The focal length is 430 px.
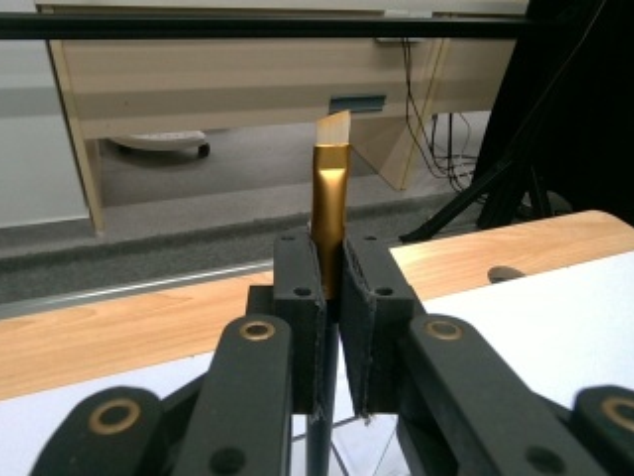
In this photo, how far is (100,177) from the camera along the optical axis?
1569 mm

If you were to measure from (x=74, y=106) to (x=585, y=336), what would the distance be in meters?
1.20

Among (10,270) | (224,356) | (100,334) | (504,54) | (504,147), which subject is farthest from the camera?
(504,54)

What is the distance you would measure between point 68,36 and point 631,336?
90.2cm

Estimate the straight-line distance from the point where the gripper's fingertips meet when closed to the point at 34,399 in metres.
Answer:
0.28

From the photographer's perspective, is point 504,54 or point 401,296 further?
point 504,54

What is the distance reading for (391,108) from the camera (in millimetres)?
1535

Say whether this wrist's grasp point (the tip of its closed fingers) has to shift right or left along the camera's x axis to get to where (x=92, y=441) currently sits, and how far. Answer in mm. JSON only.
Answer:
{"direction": "left", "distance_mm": 27}

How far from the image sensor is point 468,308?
1.342ft

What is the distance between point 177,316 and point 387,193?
145.9cm

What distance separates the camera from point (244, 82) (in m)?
1.25

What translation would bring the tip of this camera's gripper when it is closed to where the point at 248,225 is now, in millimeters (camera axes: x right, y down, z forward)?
(-235, -51, 1339)

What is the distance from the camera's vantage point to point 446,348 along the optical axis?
6.8 cm

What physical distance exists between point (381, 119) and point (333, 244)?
174.9 centimetres

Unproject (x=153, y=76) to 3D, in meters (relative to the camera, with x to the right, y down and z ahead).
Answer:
(-0.445, -0.439, 1.134)

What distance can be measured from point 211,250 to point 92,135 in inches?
18.71

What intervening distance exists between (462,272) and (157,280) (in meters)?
0.95

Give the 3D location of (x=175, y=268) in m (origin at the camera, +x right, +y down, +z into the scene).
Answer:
(-0.422, 0.091, 1.247)

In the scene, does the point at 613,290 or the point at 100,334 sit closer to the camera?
the point at 100,334

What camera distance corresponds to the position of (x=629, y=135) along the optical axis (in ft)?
4.27

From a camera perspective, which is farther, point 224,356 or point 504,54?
point 504,54

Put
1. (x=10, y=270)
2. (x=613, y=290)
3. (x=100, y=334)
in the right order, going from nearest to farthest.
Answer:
(x=100, y=334), (x=613, y=290), (x=10, y=270)

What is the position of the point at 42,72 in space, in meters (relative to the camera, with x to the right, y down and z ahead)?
(-0.666, -0.402, 0.985)

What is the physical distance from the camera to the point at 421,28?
102.1cm

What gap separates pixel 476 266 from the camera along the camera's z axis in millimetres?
492

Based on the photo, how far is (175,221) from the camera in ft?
4.66

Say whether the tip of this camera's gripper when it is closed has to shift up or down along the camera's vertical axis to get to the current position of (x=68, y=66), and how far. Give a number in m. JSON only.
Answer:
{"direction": "up", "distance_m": 0.441}
